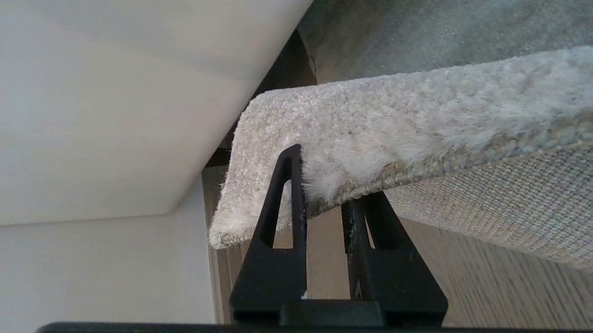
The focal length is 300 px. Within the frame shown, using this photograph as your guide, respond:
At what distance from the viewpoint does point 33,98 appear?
12.11 inches

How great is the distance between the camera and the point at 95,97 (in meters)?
0.334

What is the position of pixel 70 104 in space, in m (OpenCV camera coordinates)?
(-0.255, -0.071, 0.332)

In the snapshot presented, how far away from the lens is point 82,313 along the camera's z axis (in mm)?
605

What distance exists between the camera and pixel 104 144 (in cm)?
41.6

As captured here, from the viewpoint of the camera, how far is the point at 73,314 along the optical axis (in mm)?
599

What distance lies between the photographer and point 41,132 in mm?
357

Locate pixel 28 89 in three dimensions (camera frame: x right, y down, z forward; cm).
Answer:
(-26.9, -7.9, 29.6)

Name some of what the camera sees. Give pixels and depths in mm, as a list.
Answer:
- pale wall (93, 116): 361 mm

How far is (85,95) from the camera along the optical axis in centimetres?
32.6

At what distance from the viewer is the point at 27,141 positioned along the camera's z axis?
0.364 metres
